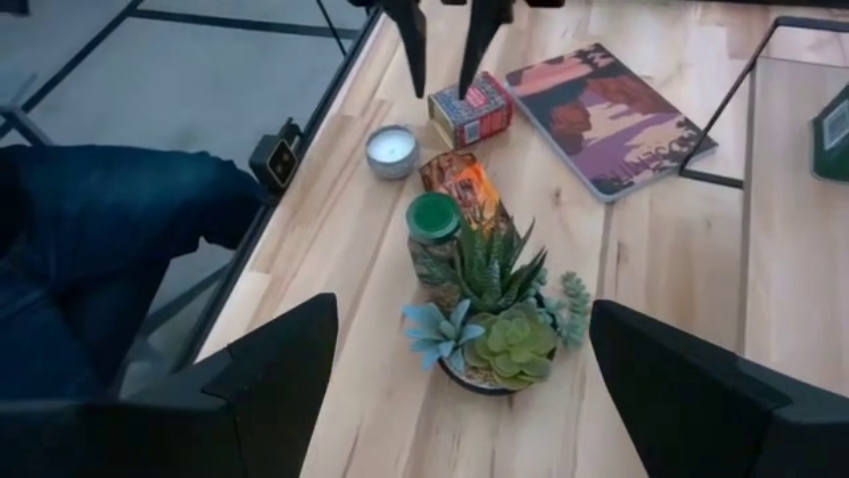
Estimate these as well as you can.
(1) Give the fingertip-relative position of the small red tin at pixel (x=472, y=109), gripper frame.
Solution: 1.6 in to the right, then 1.0 in up, then 16.2 in forward
